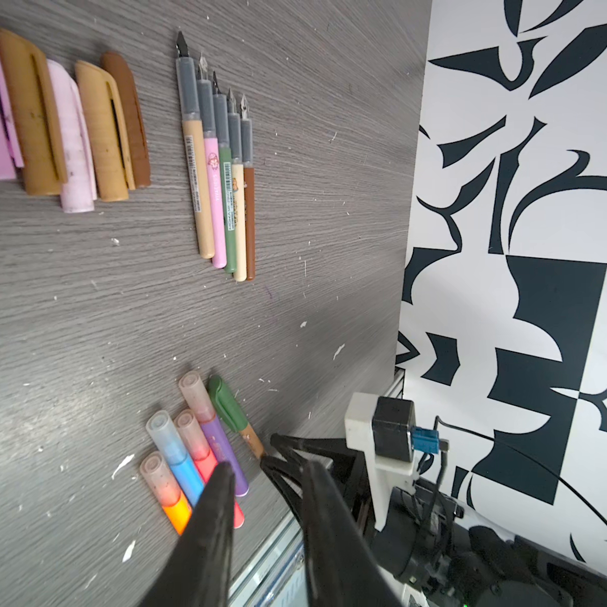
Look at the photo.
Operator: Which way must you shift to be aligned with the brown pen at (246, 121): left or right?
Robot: Left
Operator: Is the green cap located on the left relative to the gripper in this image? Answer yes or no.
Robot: Yes
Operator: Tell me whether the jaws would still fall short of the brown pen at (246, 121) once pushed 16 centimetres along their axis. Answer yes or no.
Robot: Yes
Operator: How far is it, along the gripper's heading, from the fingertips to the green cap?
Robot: ~13.8 centimetres
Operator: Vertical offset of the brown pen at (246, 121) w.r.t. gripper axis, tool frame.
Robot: 8.0 centimetres up
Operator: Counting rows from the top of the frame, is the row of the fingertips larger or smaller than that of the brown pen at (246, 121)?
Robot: Larger
